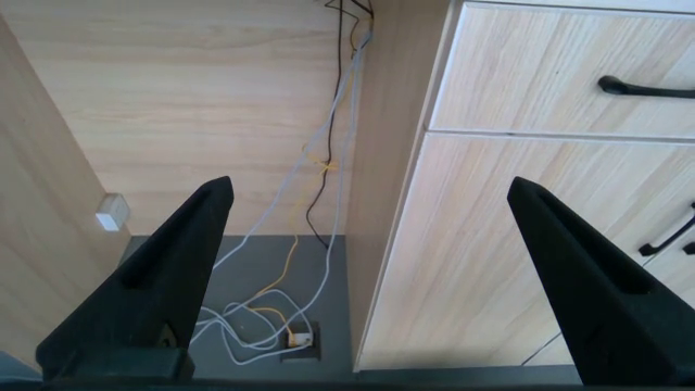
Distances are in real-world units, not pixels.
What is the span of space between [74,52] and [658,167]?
3.405 feet

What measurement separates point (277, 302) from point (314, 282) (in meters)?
0.121

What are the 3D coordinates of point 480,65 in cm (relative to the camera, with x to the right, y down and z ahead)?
(12.3, -13.0, 33.0)

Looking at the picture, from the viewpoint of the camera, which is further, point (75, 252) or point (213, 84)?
point (75, 252)

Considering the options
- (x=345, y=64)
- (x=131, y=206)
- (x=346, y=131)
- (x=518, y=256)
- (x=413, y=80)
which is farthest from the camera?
(x=131, y=206)

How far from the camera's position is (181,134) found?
3.043 feet

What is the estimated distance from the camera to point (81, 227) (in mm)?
952

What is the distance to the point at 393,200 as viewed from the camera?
1.651ft

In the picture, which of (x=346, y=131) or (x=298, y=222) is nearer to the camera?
(x=346, y=131)

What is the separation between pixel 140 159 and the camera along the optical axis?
3.215 ft

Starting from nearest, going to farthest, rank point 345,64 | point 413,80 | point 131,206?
point 413,80, point 345,64, point 131,206

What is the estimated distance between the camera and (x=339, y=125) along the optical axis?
91.1 centimetres

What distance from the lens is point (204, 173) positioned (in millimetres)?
1022

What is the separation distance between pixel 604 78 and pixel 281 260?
37.88 inches

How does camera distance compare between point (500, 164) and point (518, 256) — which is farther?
point (518, 256)

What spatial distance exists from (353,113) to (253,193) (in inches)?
15.58

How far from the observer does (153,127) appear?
2.993ft

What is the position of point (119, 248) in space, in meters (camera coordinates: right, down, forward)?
(-0.677, 0.116, 1.116)

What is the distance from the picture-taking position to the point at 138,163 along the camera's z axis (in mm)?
989

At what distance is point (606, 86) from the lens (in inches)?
13.46

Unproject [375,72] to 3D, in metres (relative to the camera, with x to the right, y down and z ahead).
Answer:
(0.054, -0.243, 0.652)

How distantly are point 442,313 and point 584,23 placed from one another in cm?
51.1

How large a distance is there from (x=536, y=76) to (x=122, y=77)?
0.843m
